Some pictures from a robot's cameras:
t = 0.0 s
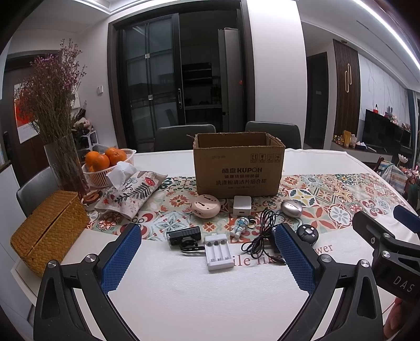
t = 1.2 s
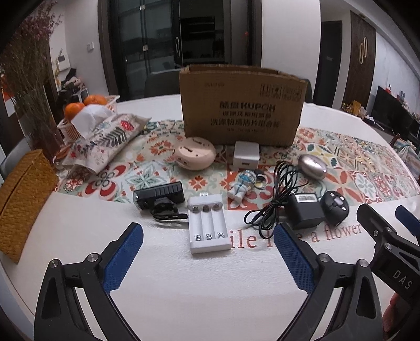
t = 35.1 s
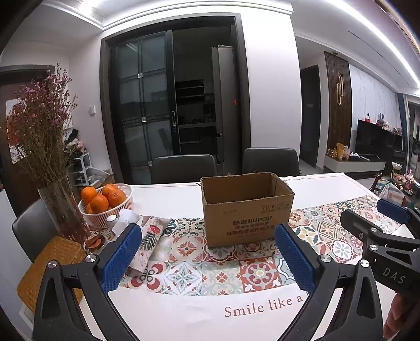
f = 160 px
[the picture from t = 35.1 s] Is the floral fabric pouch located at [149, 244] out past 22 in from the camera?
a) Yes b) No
b) No
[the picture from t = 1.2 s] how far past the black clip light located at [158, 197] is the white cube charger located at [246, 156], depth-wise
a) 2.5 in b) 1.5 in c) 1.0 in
a) 2.5 in
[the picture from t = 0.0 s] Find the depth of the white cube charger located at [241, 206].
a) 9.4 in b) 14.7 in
b) 14.7 in
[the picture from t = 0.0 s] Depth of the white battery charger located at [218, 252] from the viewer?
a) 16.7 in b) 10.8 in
b) 10.8 in
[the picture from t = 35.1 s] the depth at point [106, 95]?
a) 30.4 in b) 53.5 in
b) 53.5 in
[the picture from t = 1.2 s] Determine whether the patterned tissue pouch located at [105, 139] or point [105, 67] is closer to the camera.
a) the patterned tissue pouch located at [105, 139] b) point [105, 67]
a) the patterned tissue pouch located at [105, 139]
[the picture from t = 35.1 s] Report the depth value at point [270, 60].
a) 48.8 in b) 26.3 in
a) 48.8 in
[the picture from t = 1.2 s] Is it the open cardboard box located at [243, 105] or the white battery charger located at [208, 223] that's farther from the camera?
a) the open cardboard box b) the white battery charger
a) the open cardboard box
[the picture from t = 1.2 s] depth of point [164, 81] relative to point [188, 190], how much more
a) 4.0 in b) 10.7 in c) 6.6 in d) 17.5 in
d) 17.5 in
